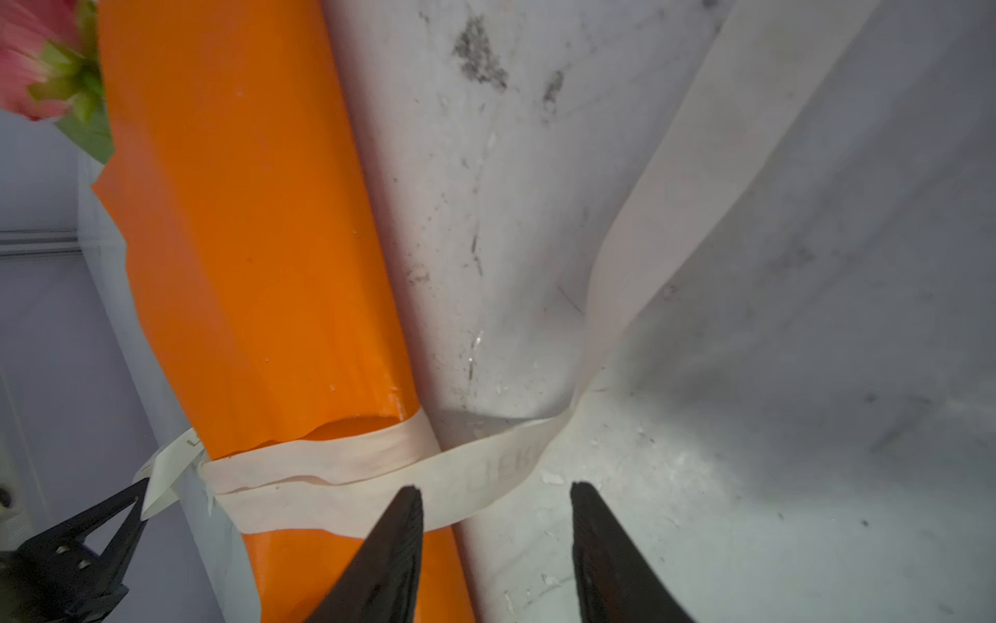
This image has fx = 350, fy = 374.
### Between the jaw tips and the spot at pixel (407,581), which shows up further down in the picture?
The spot at pixel (407,581).

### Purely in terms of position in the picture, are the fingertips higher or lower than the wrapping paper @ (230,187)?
Lower.

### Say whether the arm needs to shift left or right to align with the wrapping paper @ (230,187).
Left.

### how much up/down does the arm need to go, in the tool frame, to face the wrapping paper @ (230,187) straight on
6.0 cm up.

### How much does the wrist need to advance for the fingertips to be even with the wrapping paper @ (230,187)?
10.0 cm.

